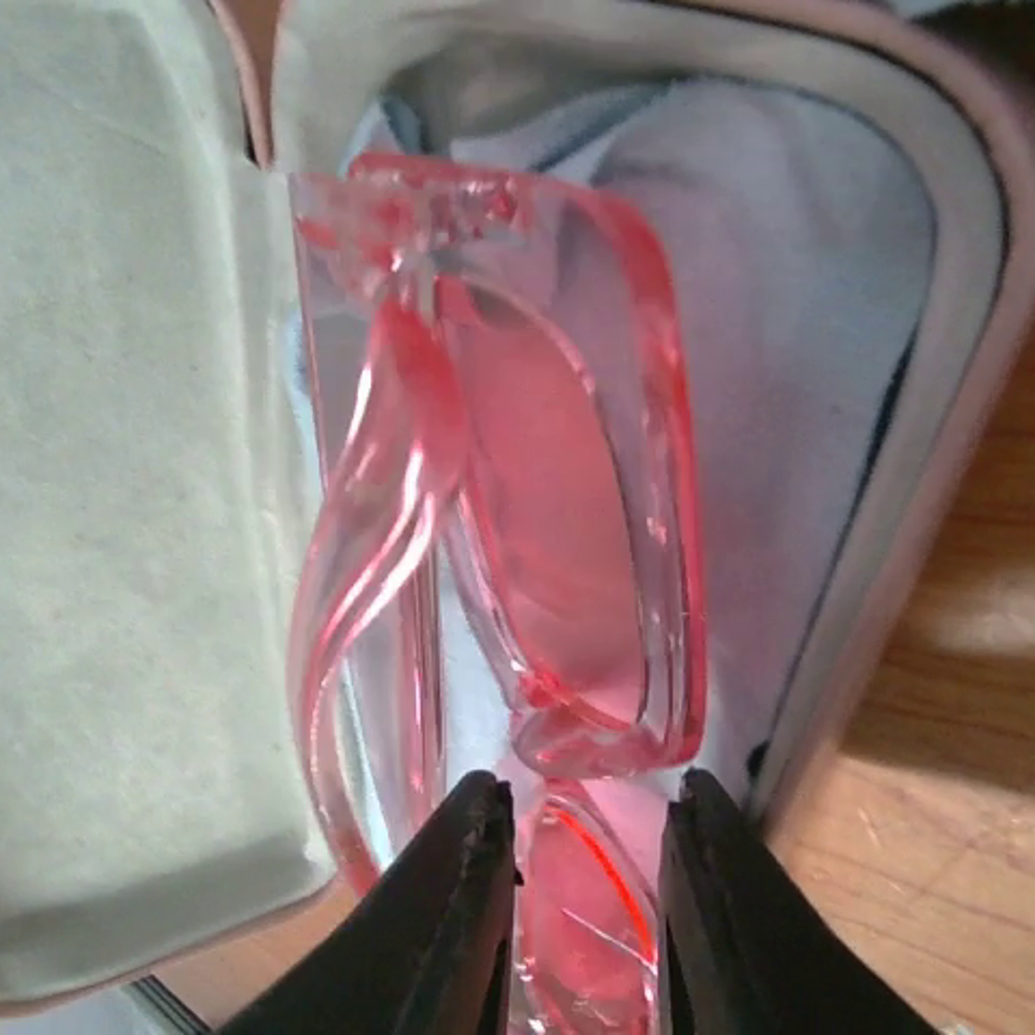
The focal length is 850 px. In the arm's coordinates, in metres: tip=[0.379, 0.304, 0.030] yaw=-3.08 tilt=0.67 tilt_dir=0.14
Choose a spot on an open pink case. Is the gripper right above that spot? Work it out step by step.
Open pink case: at (967, 324)
Going straight down, the gripper lands at: (633, 757)
Error right in the picture ≈ 0.024 m
Error up in the picture ≈ 0.056 m
Picture right, in the arm's axes = (cos(yaw), sin(yaw)) = (cos(-3.08), sin(-3.08)) = (-0.998, -0.062)
Picture up, in the arm's axes = (-sin(yaw), cos(yaw)) = (0.062, -0.998)
Move = error right * picture right + error up * picture up = 0.024 * (-0.998, -0.062) + 0.056 * (0.062, -0.998) = (-0.020, -0.057) m
Goal = tip + move = (0.379, 0.304) + (-0.020, -0.057) = (0.359, 0.247) m
Distance to move = sqrt((-0.020)^2 + (-0.057)^2) = 0.060 m
Lined up (within 0.02 m)? 0.060 >= 0.02, so no
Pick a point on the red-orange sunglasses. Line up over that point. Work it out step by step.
Red-orange sunglasses: at (578, 499)
Going straight down, the gripper lands at: (633, 757)
Error right in the picture ≈ -0.011 m
Error up in the picture ≈ 0.030 m
Picture right, in the arm's axes = (cos(yaw), sin(yaw)) = (cos(-3.08), sin(-3.08)) = (-0.998, -0.062)
Picture up, in the arm's axes = (-sin(yaw), cos(yaw)) = (0.062, -0.998)
Move = error right * picture right + error up * picture up = -0.011 * (-0.998, -0.062) + 0.030 * (0.062, -0.998) = (0.013, -0.029) m
Goal = tip + move = (0.379, 0.304) + (0.013, -0.029) = (0.392, 0.275) m
Distance to move = sqrt(0.013^2 + (-0.029)^2) = 0.032 m
Lined up before moving (within 0.02 m)? 0.032 >= 0.02, so no
